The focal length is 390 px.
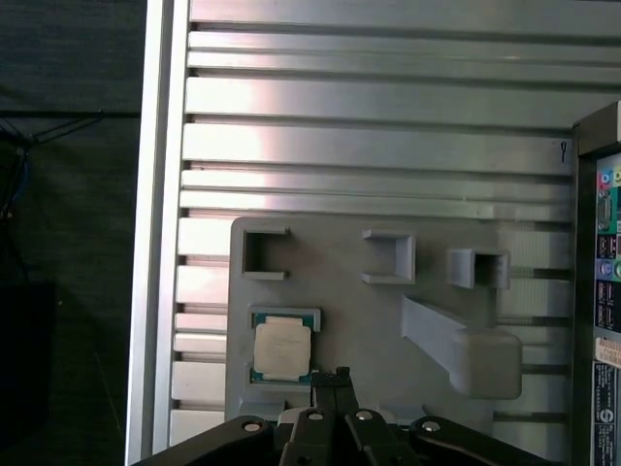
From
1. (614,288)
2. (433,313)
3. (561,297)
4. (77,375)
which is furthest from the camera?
(77,375)

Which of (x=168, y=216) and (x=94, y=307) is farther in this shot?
(x=94, y=307)

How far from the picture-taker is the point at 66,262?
1.17m

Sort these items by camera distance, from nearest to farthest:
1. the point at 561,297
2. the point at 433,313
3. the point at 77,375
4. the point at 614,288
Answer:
1. the point at 433,313
2. the point at 614,288
3. the point at 561,297
4. the point at 77,375

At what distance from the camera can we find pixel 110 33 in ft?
3.96

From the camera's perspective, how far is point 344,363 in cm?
31.2

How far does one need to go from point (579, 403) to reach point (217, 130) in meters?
0.37

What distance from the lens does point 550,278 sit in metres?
0.32

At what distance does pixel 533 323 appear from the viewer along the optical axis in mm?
319

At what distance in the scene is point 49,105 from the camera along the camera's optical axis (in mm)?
1198

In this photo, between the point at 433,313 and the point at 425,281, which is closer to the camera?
the point at 433,313

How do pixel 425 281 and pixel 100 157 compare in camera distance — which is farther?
pixel 100 157

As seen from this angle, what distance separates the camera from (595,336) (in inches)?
11.77

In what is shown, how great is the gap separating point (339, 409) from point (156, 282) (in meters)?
0.24

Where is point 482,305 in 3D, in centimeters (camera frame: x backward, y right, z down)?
(-31.4, 14.2, 5.6)

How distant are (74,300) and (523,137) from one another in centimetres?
126.0

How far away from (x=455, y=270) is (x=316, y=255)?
109 mm

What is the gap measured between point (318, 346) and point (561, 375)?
20.5cm

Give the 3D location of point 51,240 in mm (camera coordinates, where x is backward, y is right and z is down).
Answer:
(-1175, -791, 10)

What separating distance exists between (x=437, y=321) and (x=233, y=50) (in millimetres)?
271

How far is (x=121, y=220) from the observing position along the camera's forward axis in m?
1.18

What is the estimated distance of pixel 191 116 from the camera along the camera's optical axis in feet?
1.08

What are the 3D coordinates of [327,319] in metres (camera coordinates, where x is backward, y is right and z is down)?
(-0.313, 0.015, 0.067)
